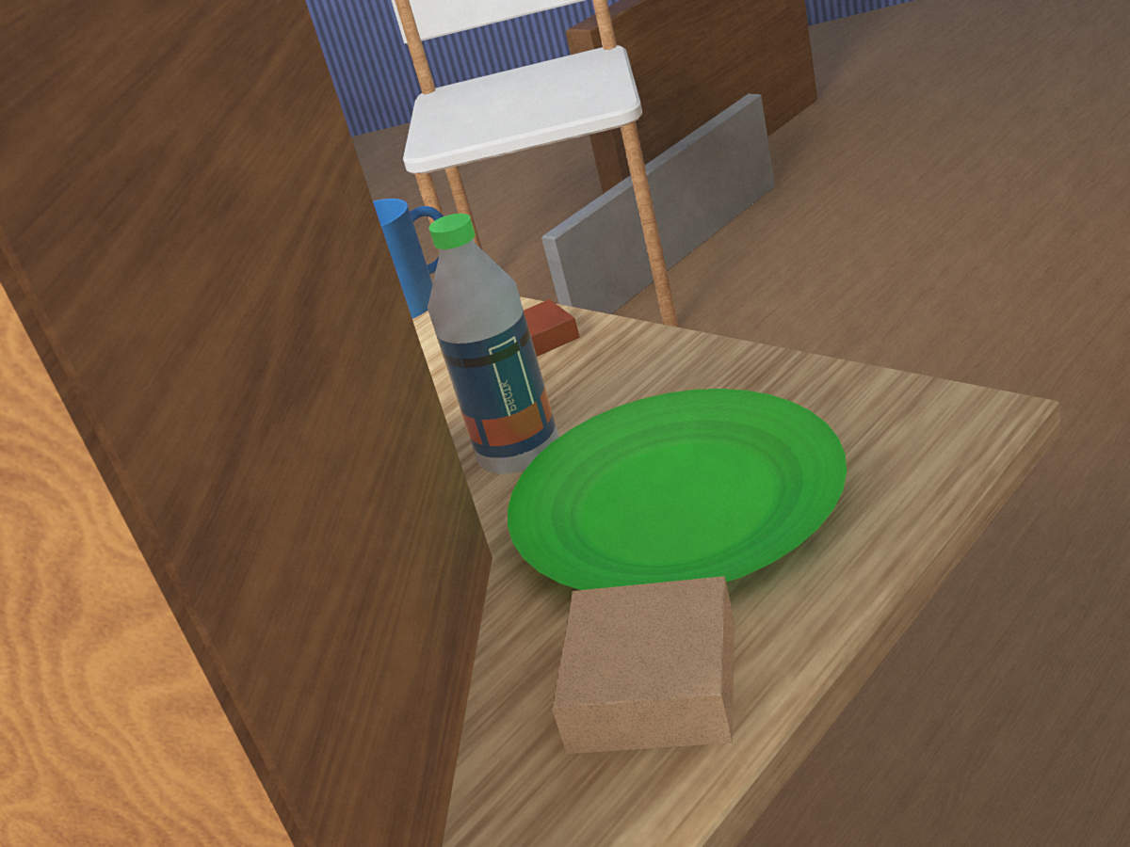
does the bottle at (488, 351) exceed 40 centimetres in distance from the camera yes
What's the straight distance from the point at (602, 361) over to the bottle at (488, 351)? roughly 18.9 centimetres
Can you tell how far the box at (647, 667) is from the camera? roughly 70.3 centimetres
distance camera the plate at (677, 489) roughly 89.3 centimetres
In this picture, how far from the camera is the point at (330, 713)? roughly 56.0 centimetres
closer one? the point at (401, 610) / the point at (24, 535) the point at (24, 535)
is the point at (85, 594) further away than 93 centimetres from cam no
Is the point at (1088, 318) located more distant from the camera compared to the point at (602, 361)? yes
